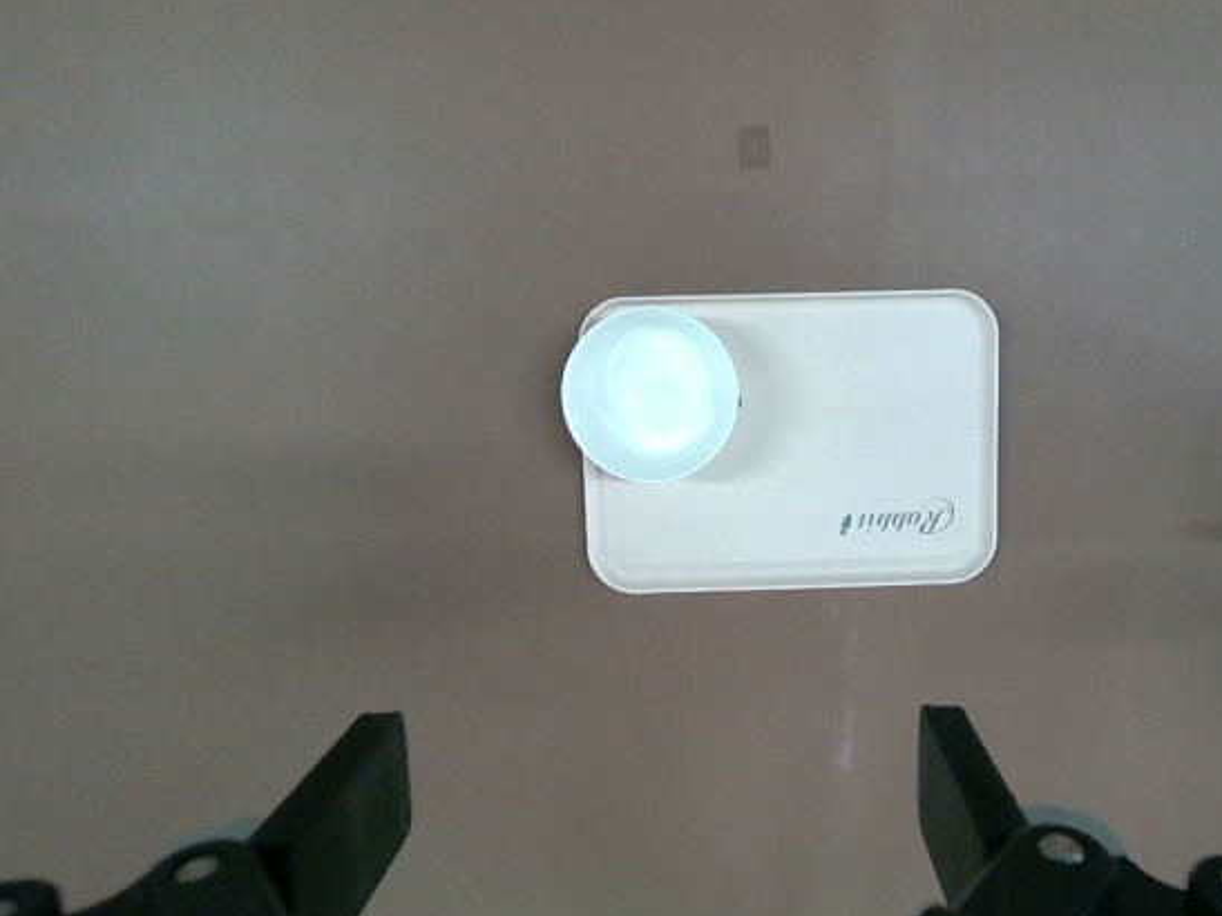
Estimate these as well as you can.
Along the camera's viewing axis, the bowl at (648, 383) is 61.9 centimetres out.
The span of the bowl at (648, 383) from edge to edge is 12.0 centimetres.
